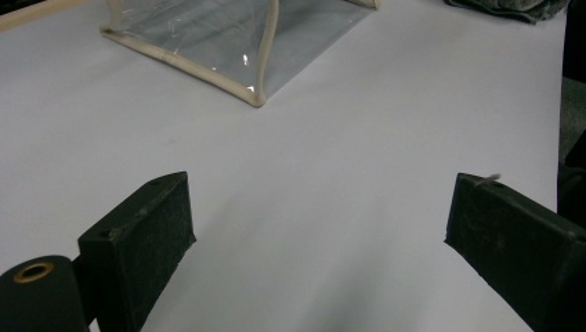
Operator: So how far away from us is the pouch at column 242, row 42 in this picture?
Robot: 0.31 meters
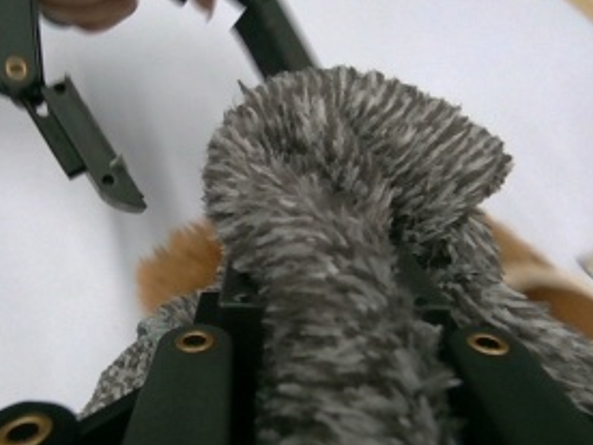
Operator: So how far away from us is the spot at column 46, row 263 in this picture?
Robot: 0.22 meters
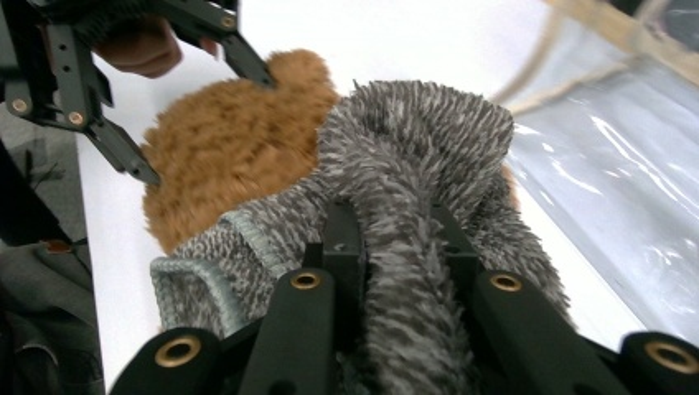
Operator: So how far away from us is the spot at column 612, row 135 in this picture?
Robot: 0.29 meters
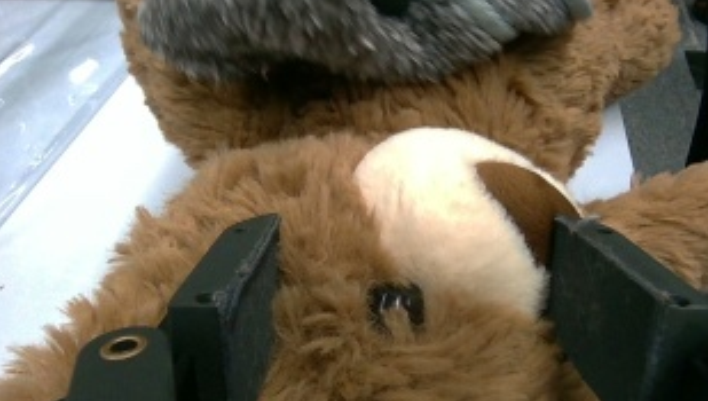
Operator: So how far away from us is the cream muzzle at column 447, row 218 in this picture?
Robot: 0.10 meters
